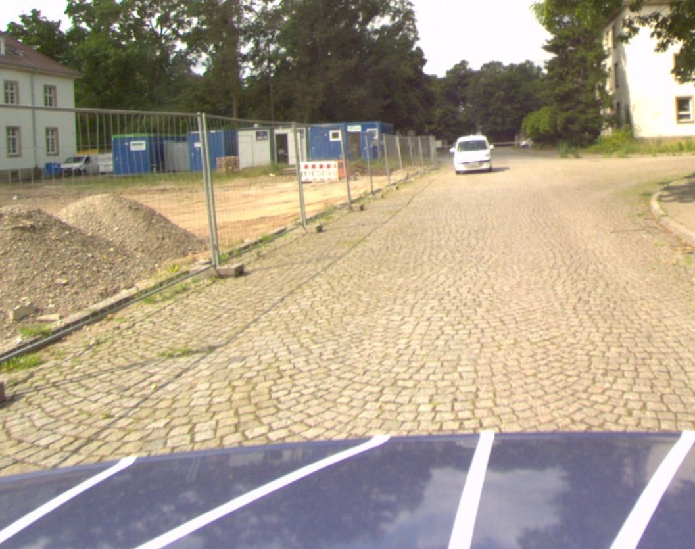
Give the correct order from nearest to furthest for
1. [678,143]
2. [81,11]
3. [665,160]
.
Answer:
[665,160], [678,143], [81,11]

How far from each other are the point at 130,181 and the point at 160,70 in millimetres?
45904

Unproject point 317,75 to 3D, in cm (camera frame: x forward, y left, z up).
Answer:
(5834, 279, 1917)

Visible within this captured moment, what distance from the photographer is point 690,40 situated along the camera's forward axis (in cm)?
980

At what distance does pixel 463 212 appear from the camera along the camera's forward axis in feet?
44.0

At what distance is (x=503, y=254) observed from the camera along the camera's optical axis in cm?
837

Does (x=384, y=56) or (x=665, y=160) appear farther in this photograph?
(x=384, y=56)

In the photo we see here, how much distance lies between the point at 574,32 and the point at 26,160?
152ft

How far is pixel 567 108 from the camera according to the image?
4357cm

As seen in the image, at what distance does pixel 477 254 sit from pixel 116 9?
74.4 meters

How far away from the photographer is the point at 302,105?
196ft

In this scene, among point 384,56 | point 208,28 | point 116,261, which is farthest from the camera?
point 208,28

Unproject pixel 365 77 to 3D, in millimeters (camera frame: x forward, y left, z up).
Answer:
(64892, -1920, 21443)

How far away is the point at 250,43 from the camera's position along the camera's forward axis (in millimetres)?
61010

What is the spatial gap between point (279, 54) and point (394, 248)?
2150 inches

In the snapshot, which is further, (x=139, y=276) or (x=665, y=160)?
(x=665, y=160)

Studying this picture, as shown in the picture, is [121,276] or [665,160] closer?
[121,276]

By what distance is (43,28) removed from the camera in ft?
254

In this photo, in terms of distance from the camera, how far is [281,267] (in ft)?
29.5

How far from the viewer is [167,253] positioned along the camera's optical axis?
12.1m

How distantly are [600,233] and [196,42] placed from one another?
7175cm

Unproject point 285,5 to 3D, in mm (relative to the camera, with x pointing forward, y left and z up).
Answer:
(56406, 5977, 25482)

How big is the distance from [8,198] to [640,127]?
135ft
